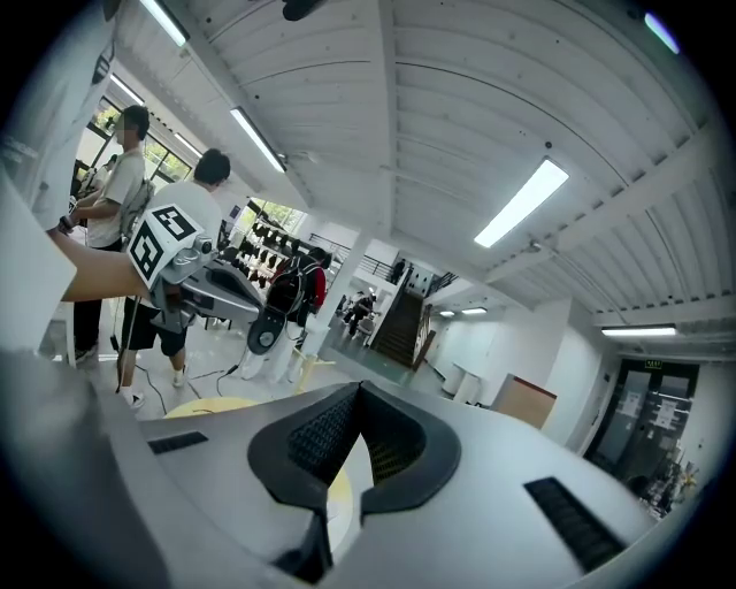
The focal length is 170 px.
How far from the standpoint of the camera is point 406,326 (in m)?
4.107

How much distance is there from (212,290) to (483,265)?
346.7cm

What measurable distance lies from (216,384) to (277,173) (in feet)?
11.963

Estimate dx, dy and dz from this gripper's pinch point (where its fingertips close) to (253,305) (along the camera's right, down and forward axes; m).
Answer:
(-0.137, -0.040, 0.093)

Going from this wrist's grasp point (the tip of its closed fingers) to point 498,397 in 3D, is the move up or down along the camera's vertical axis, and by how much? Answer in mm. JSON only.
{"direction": "down", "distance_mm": 1141}

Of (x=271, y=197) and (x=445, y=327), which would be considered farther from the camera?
(x=445, y=327)

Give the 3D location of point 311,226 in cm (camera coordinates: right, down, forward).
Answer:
(-158.3, -197.1, 463.5)

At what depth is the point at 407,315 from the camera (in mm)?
4148

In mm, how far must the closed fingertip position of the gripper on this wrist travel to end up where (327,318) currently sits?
3194

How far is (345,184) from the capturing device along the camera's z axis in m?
2.516

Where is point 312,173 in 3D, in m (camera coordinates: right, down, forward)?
(-0.923, -2.071, 2.526)

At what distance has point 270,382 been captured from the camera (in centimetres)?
176.0

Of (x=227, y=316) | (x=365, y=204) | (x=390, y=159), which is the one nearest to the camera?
(x=227, y=316)

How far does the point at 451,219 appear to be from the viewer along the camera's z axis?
2162mm

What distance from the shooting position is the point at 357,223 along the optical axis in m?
3.329

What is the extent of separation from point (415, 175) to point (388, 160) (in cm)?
39.9

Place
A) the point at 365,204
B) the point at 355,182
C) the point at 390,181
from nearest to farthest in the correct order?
the point at 390,181
the point at 355,182
the point at 365,204

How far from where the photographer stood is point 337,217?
11.105 ft

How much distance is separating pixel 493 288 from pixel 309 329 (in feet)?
10.599

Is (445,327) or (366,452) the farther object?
(445,327)

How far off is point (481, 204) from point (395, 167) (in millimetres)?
1069

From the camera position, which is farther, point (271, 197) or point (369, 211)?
point (271, 197)

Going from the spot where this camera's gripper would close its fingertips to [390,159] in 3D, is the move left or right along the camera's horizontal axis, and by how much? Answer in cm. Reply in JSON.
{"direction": "right", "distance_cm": 25.5}

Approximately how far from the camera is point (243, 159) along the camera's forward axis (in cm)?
261.9

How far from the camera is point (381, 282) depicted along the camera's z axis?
13.848 ft

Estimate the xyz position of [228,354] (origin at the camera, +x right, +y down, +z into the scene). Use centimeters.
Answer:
(-168.0, 72.3, 172.6)

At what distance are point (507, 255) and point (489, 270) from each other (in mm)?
666
